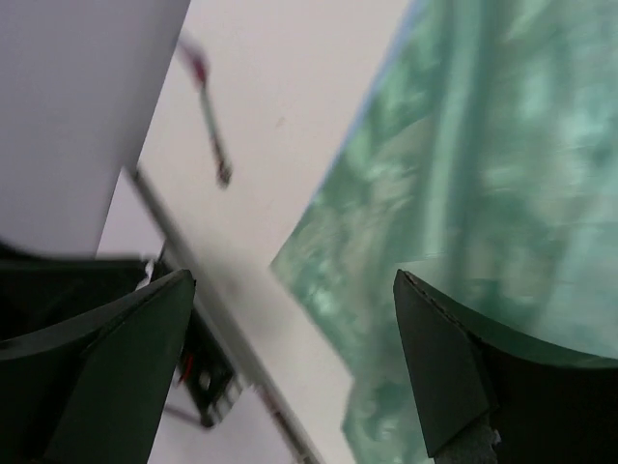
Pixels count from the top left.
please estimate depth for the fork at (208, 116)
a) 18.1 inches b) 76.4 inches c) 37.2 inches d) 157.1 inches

a

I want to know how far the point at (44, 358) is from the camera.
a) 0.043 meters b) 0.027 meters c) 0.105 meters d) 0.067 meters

d

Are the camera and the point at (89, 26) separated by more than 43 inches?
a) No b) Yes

a

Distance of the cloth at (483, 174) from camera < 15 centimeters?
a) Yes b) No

b

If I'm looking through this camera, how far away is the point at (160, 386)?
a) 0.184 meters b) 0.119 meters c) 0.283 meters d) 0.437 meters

b

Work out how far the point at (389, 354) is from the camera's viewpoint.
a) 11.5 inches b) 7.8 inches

a

